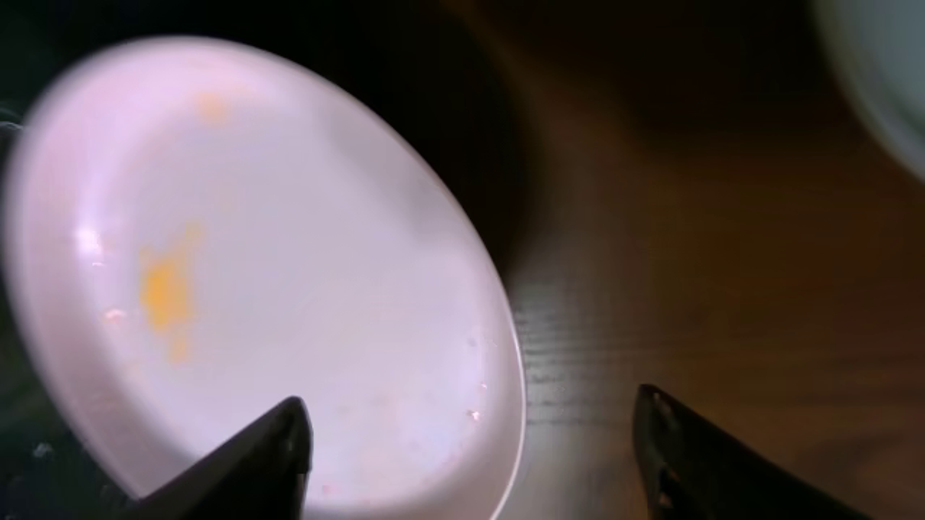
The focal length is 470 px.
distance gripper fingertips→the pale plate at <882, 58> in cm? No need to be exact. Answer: The distance separating the pale plate at <882, 58> from the fingertips is 15 cm.
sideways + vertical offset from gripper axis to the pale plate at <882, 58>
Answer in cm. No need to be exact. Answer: The in-plane displacement from the gripper axis to the pale plate at <882, 58> amounts to 11 cm to the right and 7 cm up.
